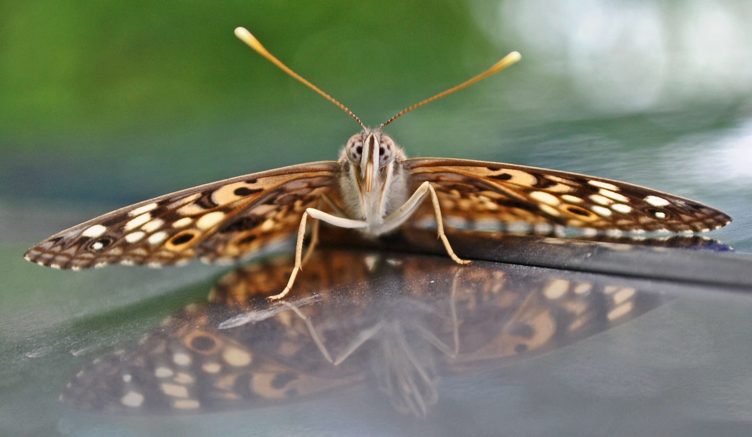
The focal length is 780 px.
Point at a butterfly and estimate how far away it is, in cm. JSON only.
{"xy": [362, 201], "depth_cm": 6.2}
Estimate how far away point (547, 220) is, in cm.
6.0
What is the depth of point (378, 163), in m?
0.060
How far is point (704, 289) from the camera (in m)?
0.047
